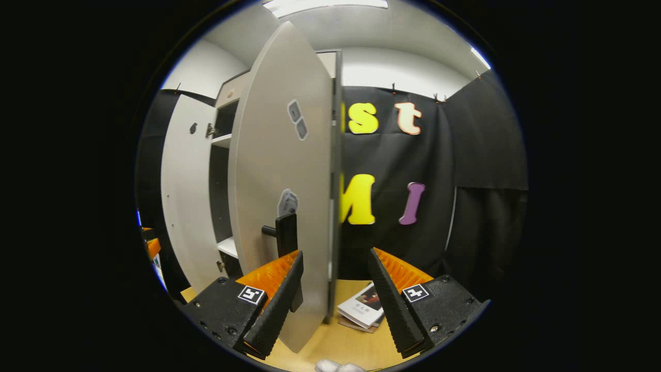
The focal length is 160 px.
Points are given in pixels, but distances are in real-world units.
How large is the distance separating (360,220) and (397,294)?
2.704 ft

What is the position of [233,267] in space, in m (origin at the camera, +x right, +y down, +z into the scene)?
(-0.468, 0.377, 0.554)

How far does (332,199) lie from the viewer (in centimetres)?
34.8

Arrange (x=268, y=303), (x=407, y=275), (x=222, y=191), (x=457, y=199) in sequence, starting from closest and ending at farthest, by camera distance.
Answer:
(x=268, y=303) → (x=407, y=275) → (x=222, y=191) → (x=457, y=199)

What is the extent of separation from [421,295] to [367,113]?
3.267 ft

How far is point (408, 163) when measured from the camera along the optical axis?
81.2 cm

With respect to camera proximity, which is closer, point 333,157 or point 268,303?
point 268,303

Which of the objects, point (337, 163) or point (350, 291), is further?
point (350, 291)

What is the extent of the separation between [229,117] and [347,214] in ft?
2.799

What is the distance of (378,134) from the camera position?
809 millimetres

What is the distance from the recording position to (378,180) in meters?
0.844

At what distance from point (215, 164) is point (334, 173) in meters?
0.511

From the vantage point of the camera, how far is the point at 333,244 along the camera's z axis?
35.8 centimetres

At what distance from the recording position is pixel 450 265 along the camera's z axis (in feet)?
2.364

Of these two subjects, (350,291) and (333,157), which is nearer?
(333,157)

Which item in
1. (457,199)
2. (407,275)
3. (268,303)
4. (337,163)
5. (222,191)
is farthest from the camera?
(457,199)

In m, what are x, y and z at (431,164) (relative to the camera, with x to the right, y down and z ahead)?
(0.624, -0.242, 0.791)

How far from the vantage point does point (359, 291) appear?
67.7cm

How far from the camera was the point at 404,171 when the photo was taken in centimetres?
82.2

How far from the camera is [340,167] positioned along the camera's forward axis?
0.332 metres

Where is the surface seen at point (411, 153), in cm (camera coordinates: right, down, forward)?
(48.3, -30.3, 80.2)

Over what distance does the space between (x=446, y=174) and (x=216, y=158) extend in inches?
49.33

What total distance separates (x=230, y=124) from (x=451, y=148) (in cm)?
130.0
